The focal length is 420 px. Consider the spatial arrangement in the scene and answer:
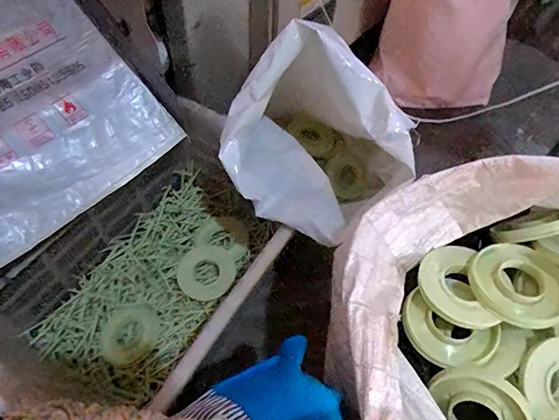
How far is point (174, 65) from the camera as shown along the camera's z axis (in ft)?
3.429

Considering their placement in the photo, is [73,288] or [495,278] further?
[73,288]

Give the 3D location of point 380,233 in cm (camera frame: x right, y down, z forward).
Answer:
(15.0, 3.5, 63.6)

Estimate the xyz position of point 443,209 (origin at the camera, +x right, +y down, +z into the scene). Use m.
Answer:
(0.247, -0.001, 0.647)

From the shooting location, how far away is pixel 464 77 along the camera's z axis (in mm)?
1206

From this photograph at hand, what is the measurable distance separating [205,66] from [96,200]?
17.66 inches

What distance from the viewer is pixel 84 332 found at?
36.45 inches

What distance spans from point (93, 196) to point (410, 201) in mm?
616

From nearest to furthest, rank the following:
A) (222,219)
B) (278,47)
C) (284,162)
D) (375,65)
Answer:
(278,47) → (284,162) → (222,219) → (375,65)

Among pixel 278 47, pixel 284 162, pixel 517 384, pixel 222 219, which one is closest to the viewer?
pixel 517 384

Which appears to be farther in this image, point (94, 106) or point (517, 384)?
point (94, 106)

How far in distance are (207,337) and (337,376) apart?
0.741 ft

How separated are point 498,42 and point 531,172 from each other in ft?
2.571

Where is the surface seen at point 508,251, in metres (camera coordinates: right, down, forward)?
(0.335, 0.060, 0.630)

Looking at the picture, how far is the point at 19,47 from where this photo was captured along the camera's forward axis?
2.778 feet

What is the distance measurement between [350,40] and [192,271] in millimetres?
865

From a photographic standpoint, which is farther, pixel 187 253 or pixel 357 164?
pixel 357 164

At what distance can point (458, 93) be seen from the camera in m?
1.254

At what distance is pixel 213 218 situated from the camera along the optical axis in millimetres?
1107

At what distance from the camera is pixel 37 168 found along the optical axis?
82.7cm

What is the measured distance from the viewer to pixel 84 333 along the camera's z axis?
3.033 ft

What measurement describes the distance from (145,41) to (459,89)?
87.4cm

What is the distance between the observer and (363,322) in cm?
53.2
